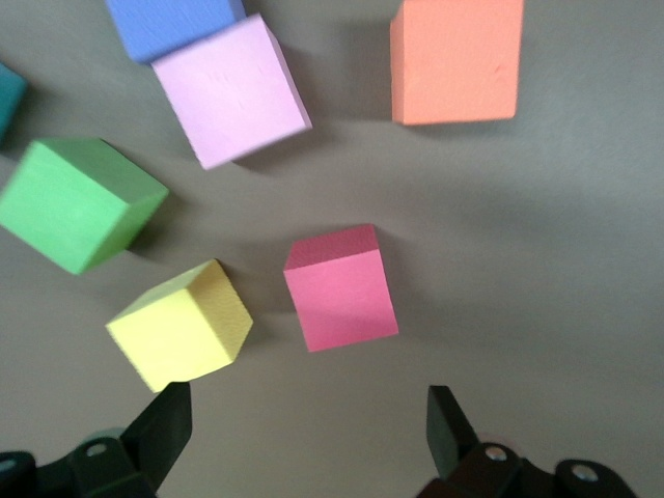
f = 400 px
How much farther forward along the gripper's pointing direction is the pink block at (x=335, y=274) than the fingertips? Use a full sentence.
Projected onto the approach axis, the distance from the fingertips to the pink block at (x=335, y=274) comes to 8.7 cm.
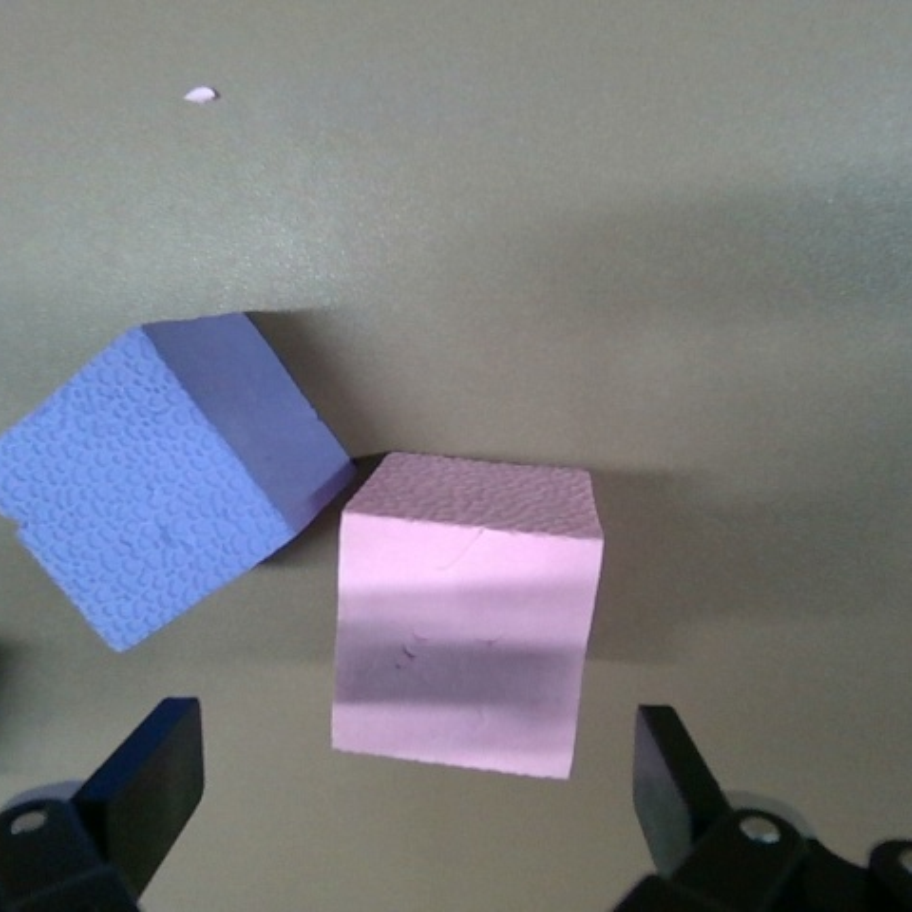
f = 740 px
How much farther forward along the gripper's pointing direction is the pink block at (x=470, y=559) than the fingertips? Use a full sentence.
Projected onto the approach axis, the distance from the fingertips to the pink block at (x=470, y=559) comes to 0.7 cm.
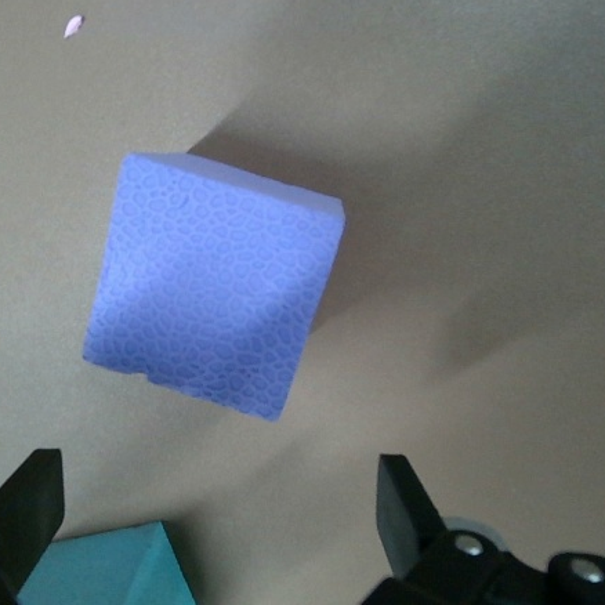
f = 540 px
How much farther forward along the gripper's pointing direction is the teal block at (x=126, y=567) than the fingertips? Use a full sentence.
Projected onto the approach axis, the distance from the fingertips to the teal block at (x=126, y=567) comes to 4.3 cm.
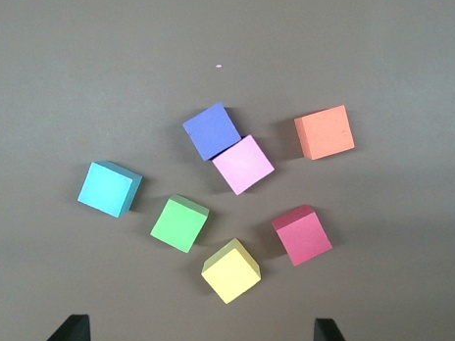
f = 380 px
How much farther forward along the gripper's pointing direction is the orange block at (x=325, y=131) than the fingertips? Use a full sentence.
Projected onto the approach axis, the distance from the fingertips to the orange block at (x=325, y=131) comes to 36.3 cm.
